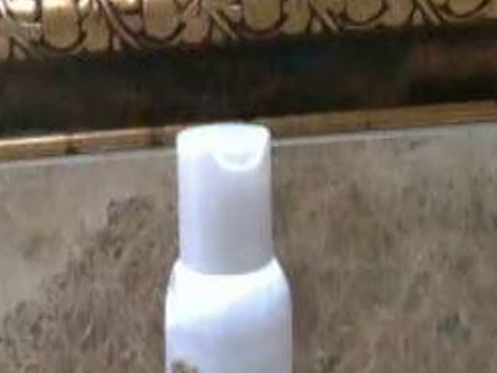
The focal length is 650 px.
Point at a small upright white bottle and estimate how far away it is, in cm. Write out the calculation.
Location: (227, 343)
Opposite edges: (165, 332), (291, 332)
Apparent size = 291 - 165 = 126 px
Actual size ≈ 3.7 cm
Distance from the camera = focal length × actual size / apparent size = 650 × 3.7 / 126 = 19.1 cm
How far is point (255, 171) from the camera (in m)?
0.184
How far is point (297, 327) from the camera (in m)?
0.283
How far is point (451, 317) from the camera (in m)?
0.279
